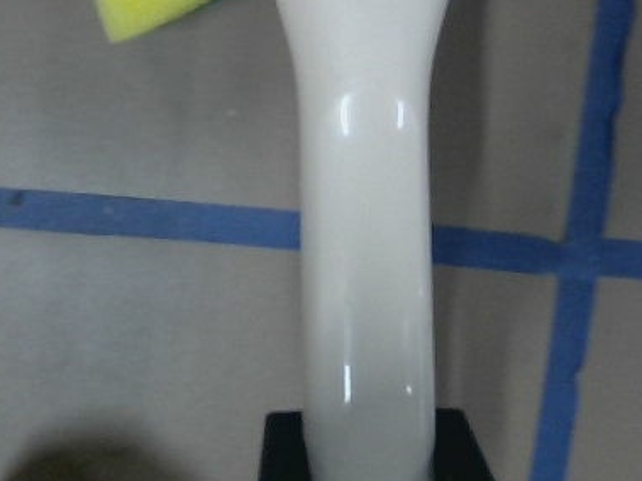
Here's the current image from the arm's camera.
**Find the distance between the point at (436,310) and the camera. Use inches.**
7.9 in.

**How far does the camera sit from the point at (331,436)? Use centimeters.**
13.7 cm.

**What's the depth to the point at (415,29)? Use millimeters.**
136 mm.

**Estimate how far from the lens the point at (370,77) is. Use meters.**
0.134 m.

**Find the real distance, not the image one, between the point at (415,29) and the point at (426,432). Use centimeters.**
7.0 cm.

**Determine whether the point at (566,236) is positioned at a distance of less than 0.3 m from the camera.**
Yes.

